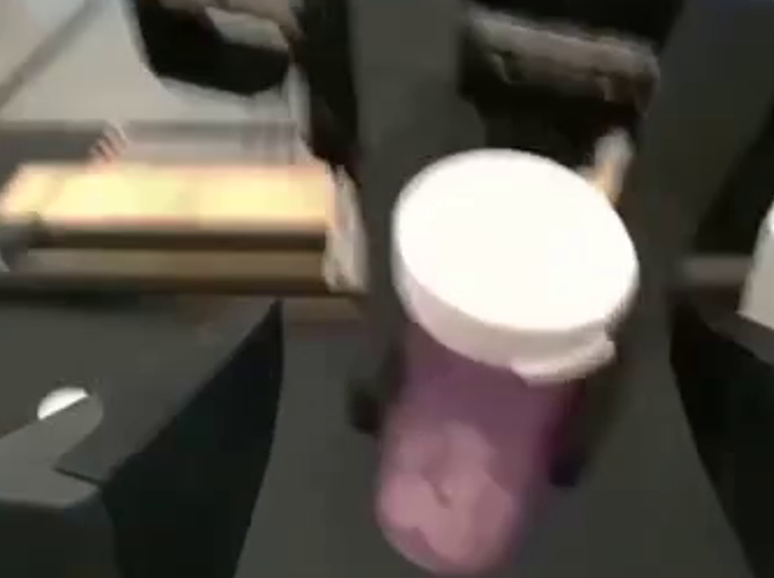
What's the offset between my fingertips and the pink medicine bottle, per axis of my own frame in mm? Use signs: + is left and down and forward. -> [-3, -20, -18]
